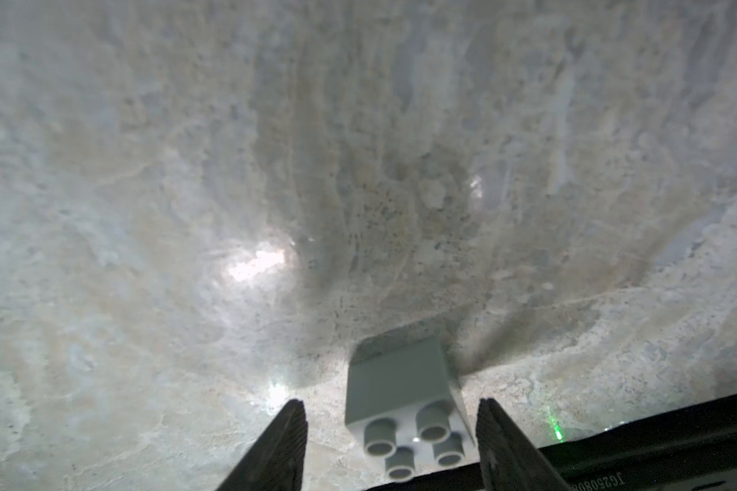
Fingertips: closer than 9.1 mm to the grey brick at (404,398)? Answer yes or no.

no

